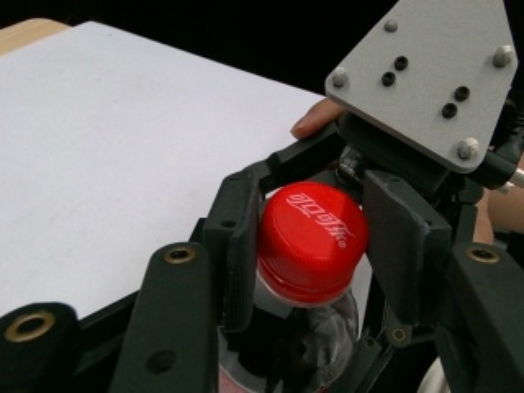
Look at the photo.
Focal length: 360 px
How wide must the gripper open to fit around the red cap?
2.9 centimeters
